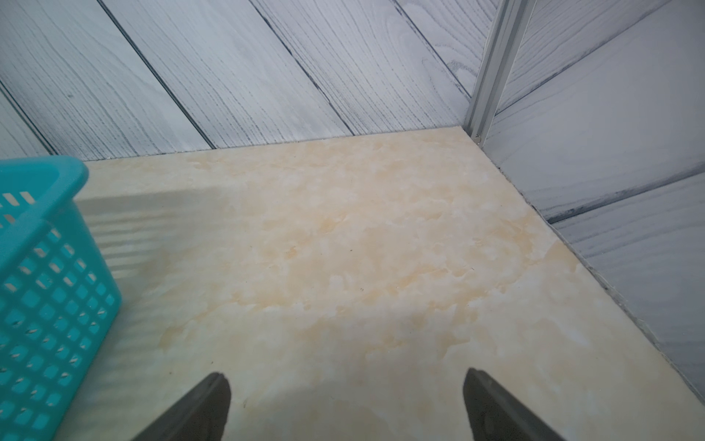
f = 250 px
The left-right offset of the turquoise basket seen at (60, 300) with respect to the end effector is seven inches to the left.
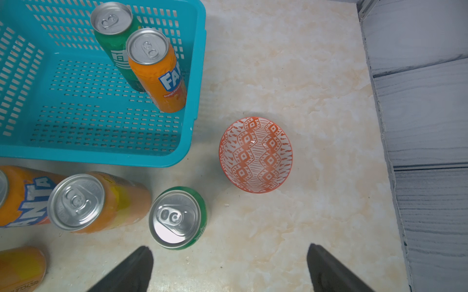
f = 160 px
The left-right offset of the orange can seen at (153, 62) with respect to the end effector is four inches to the left.
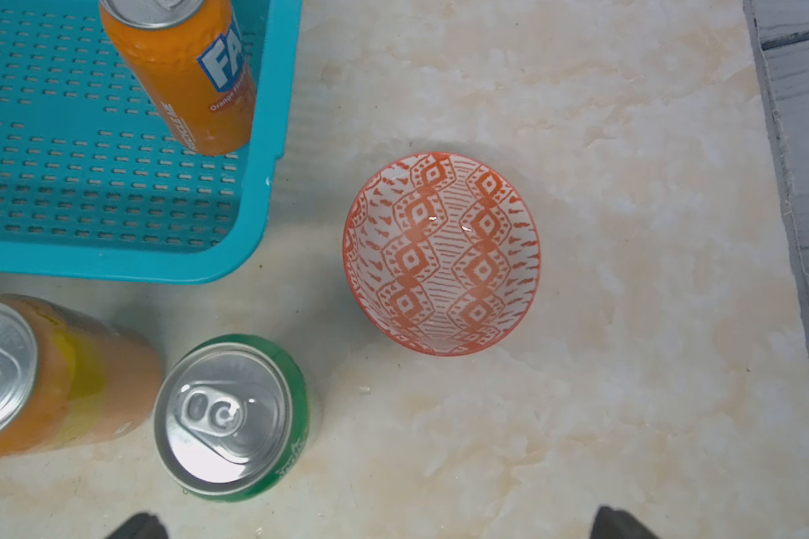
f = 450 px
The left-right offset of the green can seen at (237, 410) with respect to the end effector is two inches to the left.
